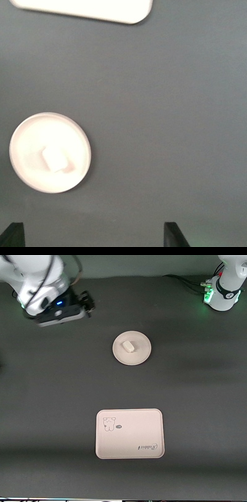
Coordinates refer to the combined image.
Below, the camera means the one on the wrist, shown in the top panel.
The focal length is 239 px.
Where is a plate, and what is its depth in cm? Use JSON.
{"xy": [30, 146], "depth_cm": 59.5}
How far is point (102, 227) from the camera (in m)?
0.64
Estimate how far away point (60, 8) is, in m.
0.51
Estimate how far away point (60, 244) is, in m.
0.66
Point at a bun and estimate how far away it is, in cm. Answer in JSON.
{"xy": [55, 159], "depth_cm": 57.0}
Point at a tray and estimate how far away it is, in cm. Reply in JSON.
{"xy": [86, 7], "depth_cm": 51.0}
